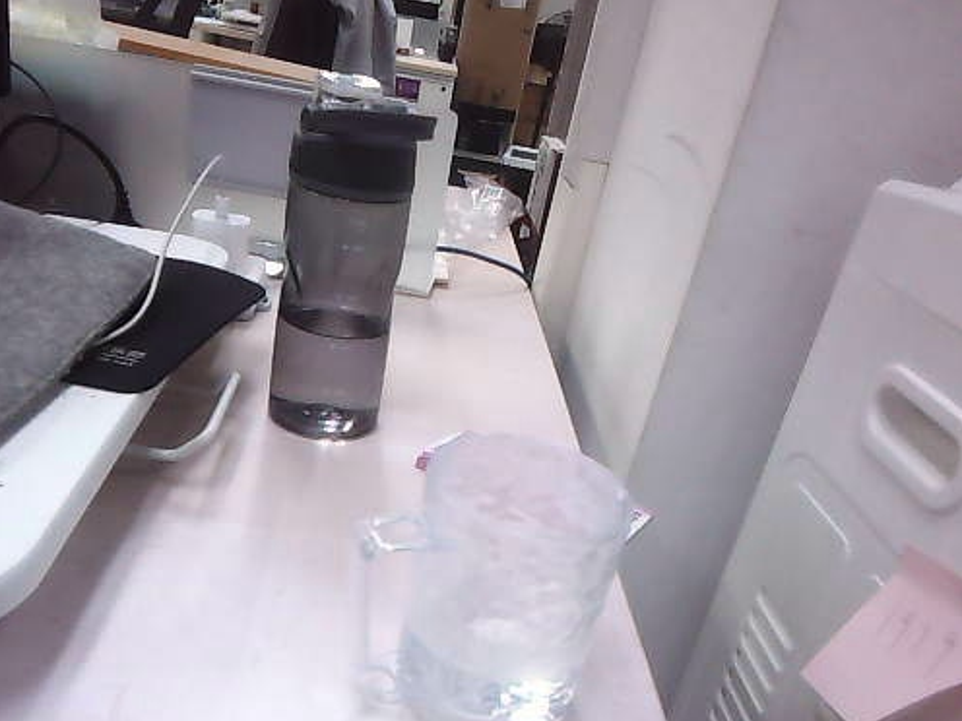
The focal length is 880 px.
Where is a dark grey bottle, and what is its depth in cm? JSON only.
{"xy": [338, 270], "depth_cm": 48.0}
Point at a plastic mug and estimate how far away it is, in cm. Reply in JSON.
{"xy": [503, 584], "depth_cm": 31.2}
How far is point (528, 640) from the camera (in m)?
0.325
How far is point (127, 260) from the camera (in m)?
0.494
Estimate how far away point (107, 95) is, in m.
0.714
